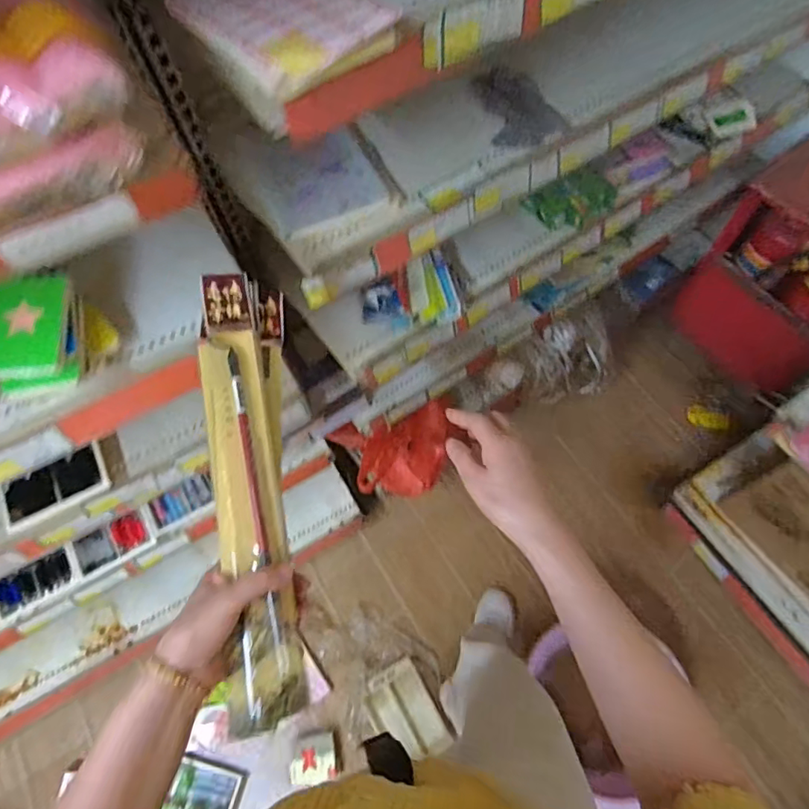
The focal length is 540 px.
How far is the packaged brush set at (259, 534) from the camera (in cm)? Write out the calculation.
Endpoints: (236, 275), (268, 729)
True size ≈ 39.2 cm
Apparent size = √((268 − 236)² + (729 − 275)²) = 455 px
Depth = focal length × true size ÷ apparent size = 540 × 39.2 ÷ 455 = 46.5 cm
